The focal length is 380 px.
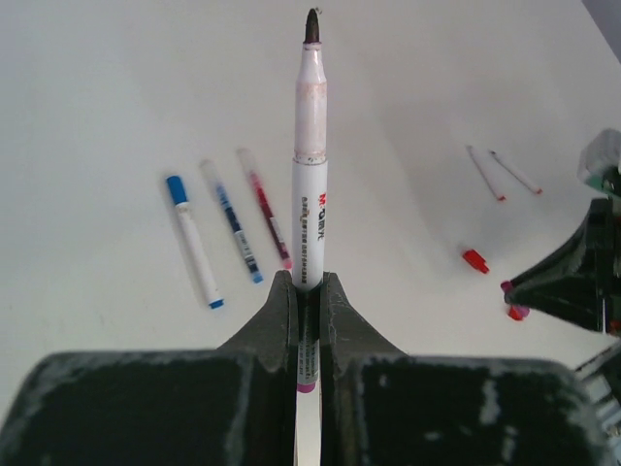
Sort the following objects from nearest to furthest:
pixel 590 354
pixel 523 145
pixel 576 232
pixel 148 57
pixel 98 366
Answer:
pixel 98 366, pixel 576 232, pixel 148 57, pixel 590 354, pixel 523 145

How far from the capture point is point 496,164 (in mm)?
512

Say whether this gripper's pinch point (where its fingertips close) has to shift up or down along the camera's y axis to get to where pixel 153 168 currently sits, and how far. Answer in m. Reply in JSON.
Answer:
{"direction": "up", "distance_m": 0.089}

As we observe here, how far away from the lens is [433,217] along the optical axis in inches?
18.40

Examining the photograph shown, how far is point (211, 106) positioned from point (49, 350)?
298mm

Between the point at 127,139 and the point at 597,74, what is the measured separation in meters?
0.714

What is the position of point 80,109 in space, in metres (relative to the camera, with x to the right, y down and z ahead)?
(-0.251, -0.134, 0.402)

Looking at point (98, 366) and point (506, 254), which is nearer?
point (98, 366)

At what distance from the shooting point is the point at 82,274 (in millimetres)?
360

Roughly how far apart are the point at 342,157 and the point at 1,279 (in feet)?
1.206

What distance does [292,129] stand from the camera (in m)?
0.454

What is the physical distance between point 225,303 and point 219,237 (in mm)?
69

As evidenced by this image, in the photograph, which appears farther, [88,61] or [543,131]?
[543,131]

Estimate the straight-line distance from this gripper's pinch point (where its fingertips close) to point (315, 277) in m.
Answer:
0.029

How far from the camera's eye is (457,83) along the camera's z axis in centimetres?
53.6

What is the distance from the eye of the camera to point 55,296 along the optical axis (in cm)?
35.0

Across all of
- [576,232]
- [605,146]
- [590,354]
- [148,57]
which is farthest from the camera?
[590,354]

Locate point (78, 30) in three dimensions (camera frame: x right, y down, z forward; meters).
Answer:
(-0.268, -0.231, 0.425)

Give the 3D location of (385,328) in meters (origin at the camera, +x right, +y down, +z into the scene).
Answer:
(0.080, 0.105, 0.416)

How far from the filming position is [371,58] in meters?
0.512

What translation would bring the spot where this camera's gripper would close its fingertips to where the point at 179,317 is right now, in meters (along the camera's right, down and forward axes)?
(-0.130, 0.064, 0.221)

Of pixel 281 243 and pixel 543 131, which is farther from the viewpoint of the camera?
pixel 543 131

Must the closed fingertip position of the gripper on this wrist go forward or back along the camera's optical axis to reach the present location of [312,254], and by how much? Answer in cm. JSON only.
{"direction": "back", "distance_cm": 3.4}

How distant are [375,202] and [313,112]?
36.8cm

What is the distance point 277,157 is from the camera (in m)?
0.440

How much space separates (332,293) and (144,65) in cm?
43.0

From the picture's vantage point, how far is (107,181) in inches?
15.29
